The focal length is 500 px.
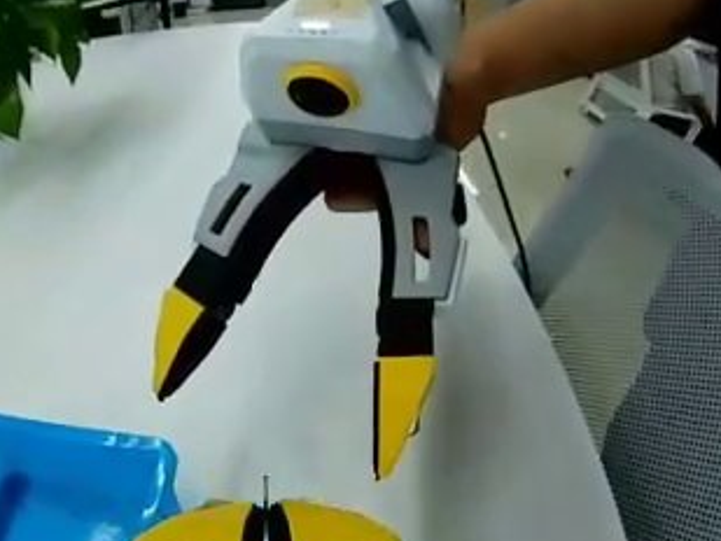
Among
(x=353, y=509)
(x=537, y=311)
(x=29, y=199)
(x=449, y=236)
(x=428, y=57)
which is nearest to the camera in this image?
(x=428, y=57)

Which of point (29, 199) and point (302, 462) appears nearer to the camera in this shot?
point (302, 462)

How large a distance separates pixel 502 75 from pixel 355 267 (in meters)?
0.195

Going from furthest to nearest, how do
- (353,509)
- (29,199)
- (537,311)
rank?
(29,199) > (537,311) > (353,509)

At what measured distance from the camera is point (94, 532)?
19.2 cm

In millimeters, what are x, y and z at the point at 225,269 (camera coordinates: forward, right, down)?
(205, -57, -1)

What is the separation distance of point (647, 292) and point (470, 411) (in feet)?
0.508

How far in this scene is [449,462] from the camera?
254 millimetres

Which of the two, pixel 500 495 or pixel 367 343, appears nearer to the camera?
pixel 500 495

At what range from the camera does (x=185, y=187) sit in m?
0.494

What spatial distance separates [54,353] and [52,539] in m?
0.145

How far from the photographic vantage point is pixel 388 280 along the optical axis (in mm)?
195

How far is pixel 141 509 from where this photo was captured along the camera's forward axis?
20.6 centimetres

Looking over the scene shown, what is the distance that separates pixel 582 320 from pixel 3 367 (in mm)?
424

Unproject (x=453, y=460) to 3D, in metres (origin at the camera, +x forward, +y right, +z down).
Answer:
(0.256, 0.055, 0.103)

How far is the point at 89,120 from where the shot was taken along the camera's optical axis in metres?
0.689

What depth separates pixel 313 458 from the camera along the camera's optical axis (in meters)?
0.251

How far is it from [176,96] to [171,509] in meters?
0.761

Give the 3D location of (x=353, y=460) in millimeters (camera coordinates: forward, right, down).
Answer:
(252, -1, 101)

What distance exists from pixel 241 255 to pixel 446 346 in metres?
0.173

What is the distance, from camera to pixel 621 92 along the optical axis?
1898 millimetres

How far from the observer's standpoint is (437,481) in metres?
0.244
